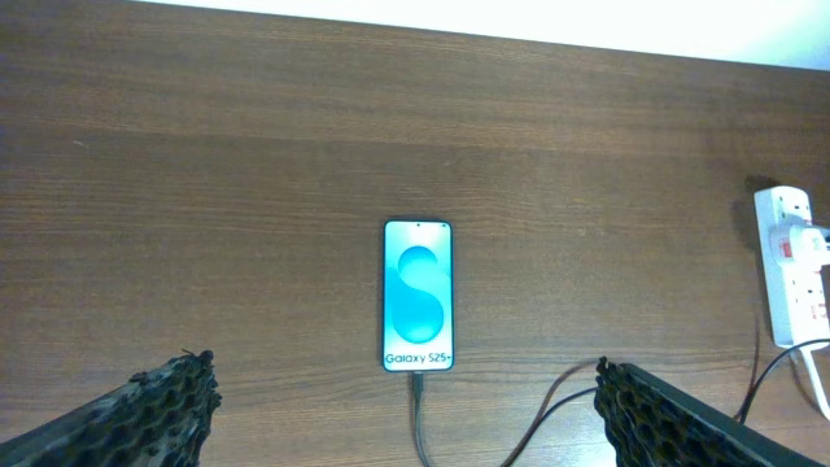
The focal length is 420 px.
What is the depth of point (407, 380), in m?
0.439
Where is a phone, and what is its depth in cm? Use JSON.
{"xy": [419, 330], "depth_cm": 44.1}
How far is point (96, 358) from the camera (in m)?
0.388
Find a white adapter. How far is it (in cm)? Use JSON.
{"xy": [794, 240], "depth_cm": 50.3}
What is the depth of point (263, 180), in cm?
44.5
